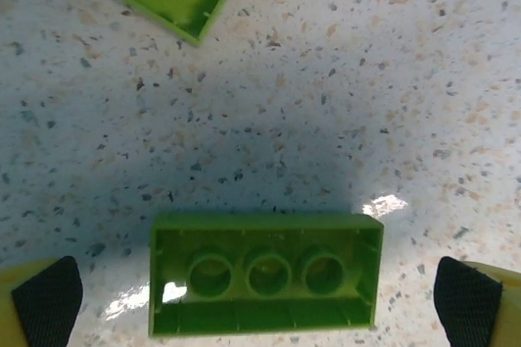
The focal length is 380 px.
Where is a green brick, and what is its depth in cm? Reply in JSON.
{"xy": [231, 272], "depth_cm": 10.3}
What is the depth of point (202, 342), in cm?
11.7
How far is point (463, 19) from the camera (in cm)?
11.8
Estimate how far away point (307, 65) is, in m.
0.112
